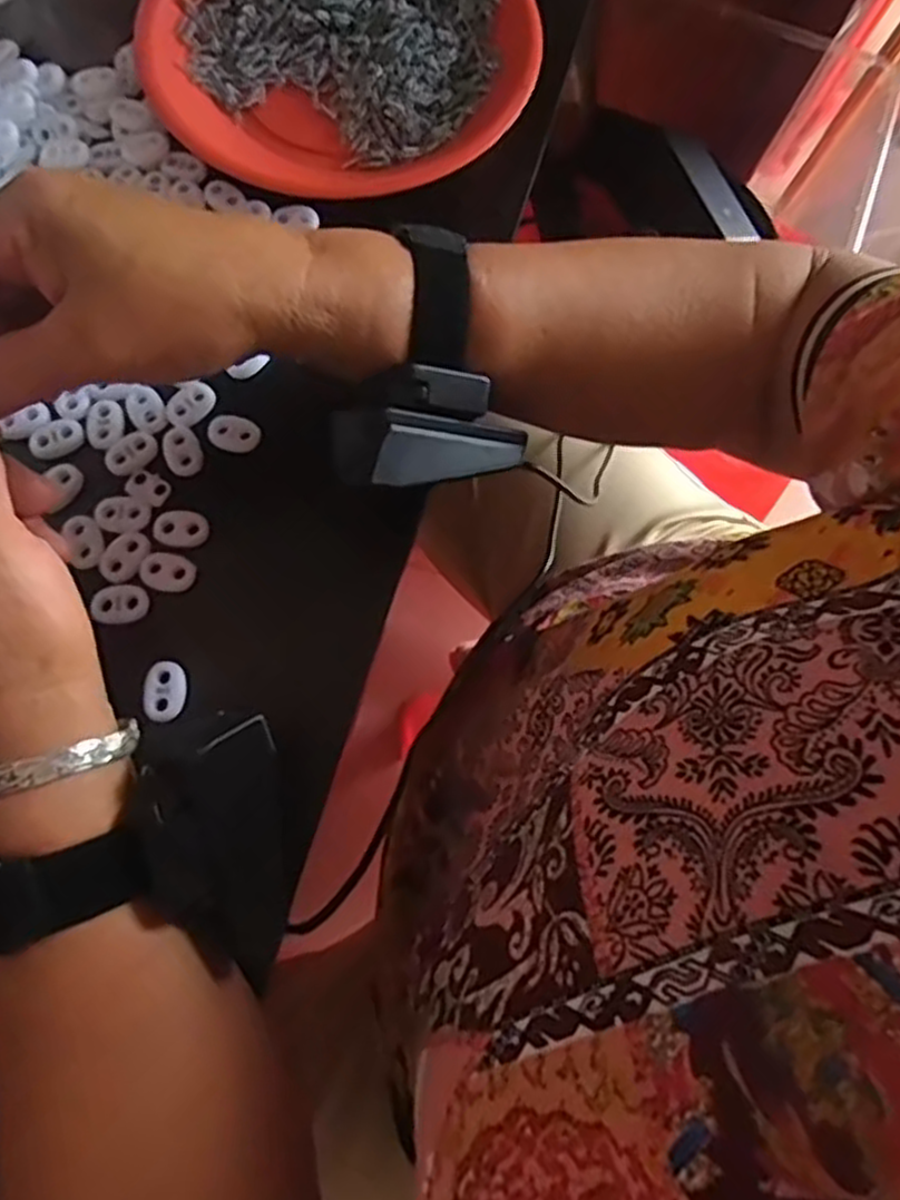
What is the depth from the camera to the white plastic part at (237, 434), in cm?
34.9
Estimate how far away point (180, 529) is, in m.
0.33
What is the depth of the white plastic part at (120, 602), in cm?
32.3
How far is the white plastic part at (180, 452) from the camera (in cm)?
34.5
